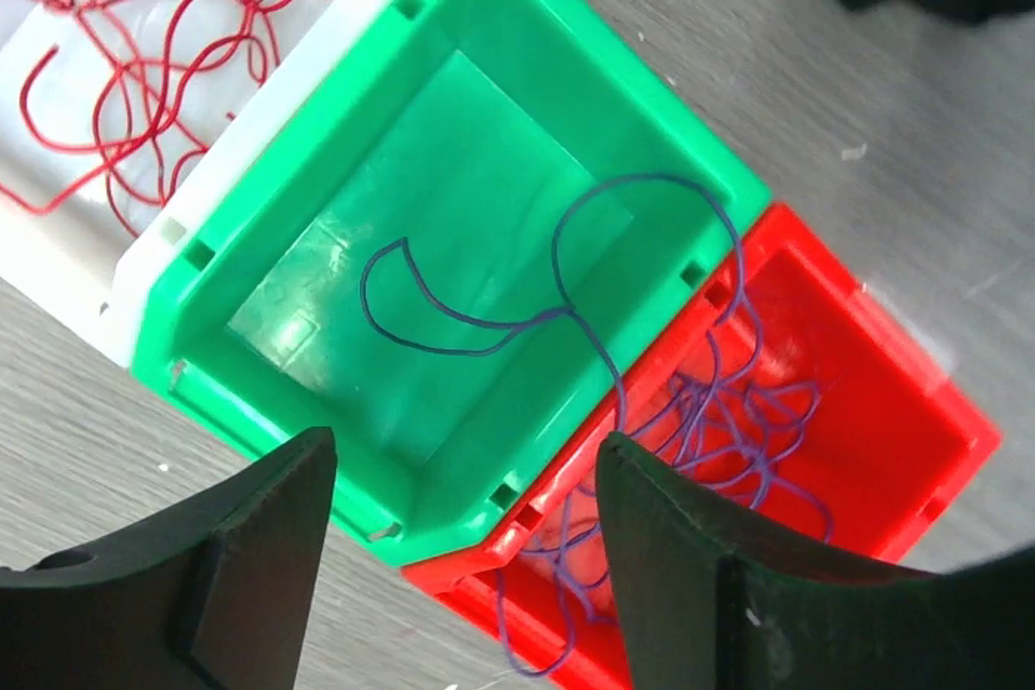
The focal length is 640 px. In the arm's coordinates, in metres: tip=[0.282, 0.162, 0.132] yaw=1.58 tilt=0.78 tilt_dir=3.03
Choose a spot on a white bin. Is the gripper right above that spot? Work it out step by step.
White bin: pixel (68, 258)
Where the gripper would land: (431, 379)
Offset right in the image: about -0.121 m
Offset up in the image: about 0.047 m
Image right, in the arm's axes = (cos(yaw), sin(yaw)) = (cos(1.58), sin(1.58)) = (-0.009, 1.000)
Image up, in the arm's axes = (-sin(yaw), cos(yaw)) = (-1.000, -0.009)
Move = offset right * image right + offset up * image up = -0.121 * (-0.009, 1.000) + 0.047 * (-1.000, -0.009) = (-0.046, -0.121) m
Target = tip + move = (0.282, 0.162) + (-0.046, -0.121) = (0.236, 0.041) m
Distance to move = sqrt((-0.046)^2 + (-0.121)^2) = 0.129 m
Lined up (within 0.02 m)? 0.129 >= 0.02, so no
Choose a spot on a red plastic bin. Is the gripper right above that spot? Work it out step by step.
Red plastic bin: pixel (902, 440)
Where the gripper would land: (431, 379)
Offset right in the image: about 0.169 m
Offset up in the image: about -0.019 m
Image right, in the arm's axes = (cos(yaw), sin(yaw)) = (cos(1.58), sin(1.58)) = (-0.009, 1.000)
Image up, in the arm's axes = (-sin(yaw), cos(yaw)) = (-1.000, -0.009)
Move = offset right * image right + offset up * image up = 0.169 * (-0.009, 1.000) + (-0.019) * (-1.000, -0.009) = (0.017, 0.169) m
Target = tip + move = (0.282, 0.162) + (0.017, 0.169) = (0.299, 0.331) m
Distance to move = sqrt(0.017^2 + 0.169^2) = 0.170 m
Lined up (within 0.02 m)? 0.170 >= 0.02, so no
